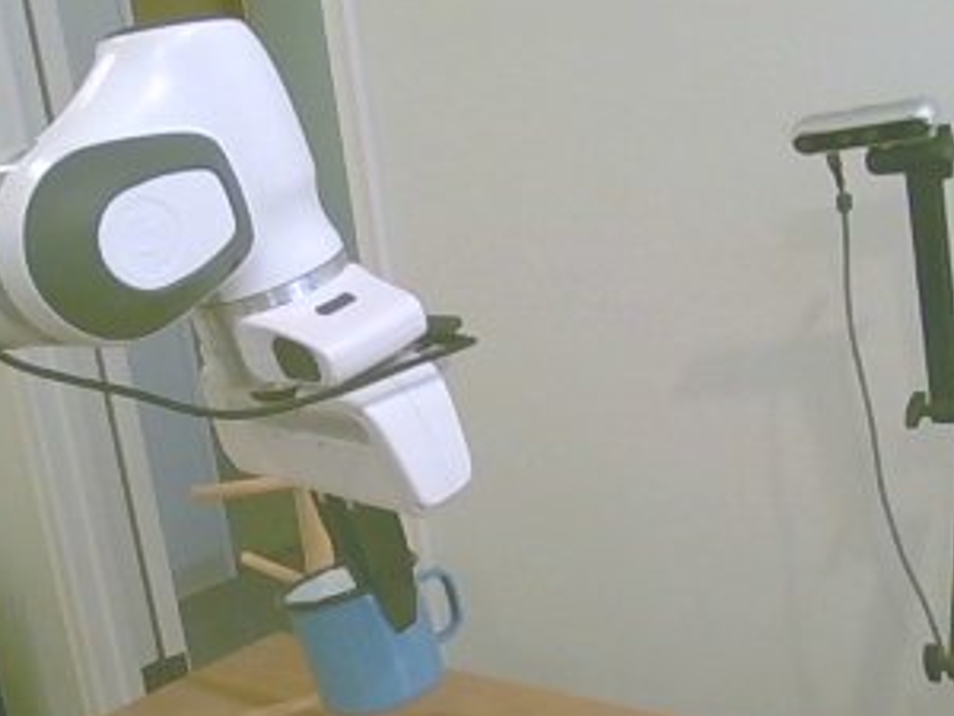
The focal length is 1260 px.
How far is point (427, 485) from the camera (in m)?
0.624
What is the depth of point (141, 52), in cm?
57.7
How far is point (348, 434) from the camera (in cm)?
65.0
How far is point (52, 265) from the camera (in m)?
0.538
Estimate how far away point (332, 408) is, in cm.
65.3
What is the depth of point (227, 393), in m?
0.737
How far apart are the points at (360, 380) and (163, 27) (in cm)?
18.5
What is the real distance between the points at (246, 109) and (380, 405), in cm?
15.3
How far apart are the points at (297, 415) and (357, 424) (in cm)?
5.8
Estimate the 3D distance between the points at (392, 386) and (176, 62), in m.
0.179
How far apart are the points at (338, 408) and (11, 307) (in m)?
0.165
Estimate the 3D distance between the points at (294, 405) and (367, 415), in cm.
8.6
